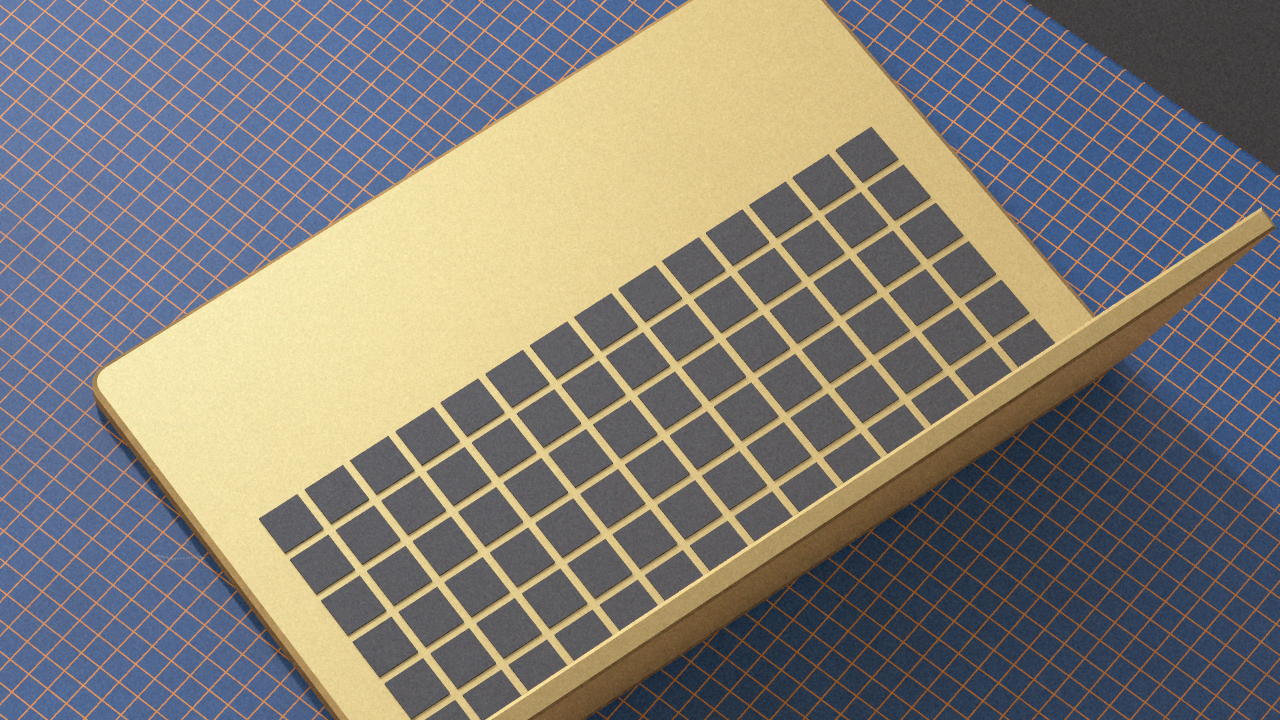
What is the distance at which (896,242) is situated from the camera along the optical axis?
6.213 feet

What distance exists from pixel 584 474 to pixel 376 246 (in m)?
0.116

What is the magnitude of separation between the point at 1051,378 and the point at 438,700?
259mm

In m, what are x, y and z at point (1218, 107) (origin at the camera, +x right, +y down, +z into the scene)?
(0.294, -0.128, 2.734)

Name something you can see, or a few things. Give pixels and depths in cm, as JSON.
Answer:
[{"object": "laptop", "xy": [613, 371], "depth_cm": 187.2}]

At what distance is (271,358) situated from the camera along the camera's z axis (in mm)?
1875

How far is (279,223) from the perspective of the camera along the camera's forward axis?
191.3 cm

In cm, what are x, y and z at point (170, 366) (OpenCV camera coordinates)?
(-16.4, 0.2, 187.4)

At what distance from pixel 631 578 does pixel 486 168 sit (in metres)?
0.168

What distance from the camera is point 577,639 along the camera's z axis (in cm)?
182.5

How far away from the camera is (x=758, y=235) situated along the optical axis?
74.62 inches

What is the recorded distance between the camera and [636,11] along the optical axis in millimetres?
1952

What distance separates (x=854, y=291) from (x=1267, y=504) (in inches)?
6.37

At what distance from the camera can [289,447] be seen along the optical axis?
1860 mm

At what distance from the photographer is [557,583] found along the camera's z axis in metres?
1.835
